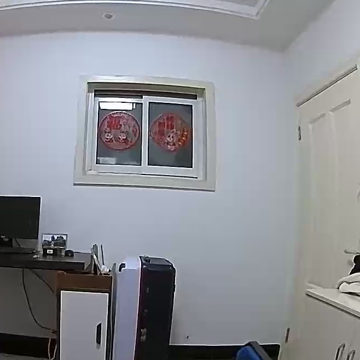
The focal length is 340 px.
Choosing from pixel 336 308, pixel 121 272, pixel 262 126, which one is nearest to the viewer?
pixel 336 308

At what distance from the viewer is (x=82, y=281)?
1.65m

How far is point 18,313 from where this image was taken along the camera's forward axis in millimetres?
2110

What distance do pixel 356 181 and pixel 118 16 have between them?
6.450ft

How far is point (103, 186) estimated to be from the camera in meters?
2.36

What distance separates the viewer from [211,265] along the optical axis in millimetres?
2415

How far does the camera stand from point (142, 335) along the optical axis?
1.75 m

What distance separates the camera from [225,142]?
2.57 meters

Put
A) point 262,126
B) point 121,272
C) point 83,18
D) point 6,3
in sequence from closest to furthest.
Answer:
point 121,272 < point 6,3 < point 83,18 < point 262,126

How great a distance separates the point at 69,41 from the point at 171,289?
203.0cm

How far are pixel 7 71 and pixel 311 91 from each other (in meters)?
2.31

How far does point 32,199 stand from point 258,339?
2003 millimetres

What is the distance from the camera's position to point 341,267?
1.86 metres

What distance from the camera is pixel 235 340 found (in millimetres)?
2377

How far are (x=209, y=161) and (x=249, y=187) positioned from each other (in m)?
0.36

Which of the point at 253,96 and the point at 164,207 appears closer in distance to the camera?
the point at 164,207

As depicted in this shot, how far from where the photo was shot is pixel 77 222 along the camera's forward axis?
2.28 m

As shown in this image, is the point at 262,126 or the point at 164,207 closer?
the point at 164,207

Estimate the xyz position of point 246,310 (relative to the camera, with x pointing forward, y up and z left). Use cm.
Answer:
(241.6, -95.7, -53.8)

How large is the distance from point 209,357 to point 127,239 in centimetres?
108.5

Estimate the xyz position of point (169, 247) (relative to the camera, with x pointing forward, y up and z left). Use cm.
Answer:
(238.0, -47.6, 6.9)

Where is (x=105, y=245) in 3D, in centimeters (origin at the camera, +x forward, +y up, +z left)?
(229.5, -45.4, 51.5)

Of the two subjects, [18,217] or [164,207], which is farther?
[164,207]
